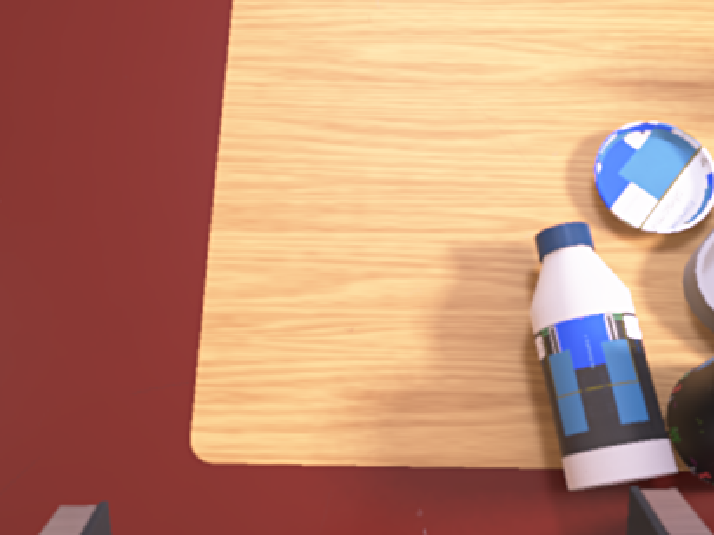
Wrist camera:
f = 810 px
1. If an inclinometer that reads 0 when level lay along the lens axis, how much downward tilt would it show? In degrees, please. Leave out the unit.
71
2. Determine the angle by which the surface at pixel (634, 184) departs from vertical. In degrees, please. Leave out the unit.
90
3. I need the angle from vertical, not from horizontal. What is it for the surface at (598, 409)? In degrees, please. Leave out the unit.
67
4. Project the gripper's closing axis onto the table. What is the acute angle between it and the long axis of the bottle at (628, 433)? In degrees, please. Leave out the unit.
83
